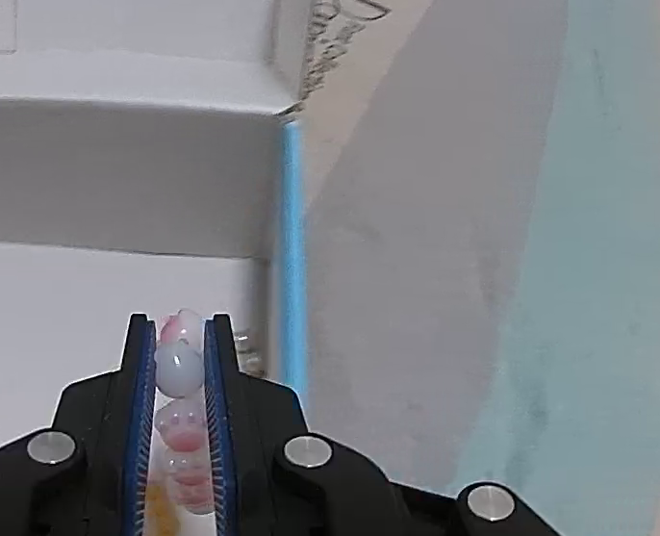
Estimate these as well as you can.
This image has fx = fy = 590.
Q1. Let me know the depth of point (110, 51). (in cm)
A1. 44.4 cm

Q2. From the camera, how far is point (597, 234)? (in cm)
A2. 42.3 cm

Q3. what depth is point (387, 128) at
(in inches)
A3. 17.6 in

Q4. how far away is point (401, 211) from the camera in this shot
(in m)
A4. 0.401 m

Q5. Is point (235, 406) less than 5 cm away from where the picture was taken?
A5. no

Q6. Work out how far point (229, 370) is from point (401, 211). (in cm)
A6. 31.1 cm

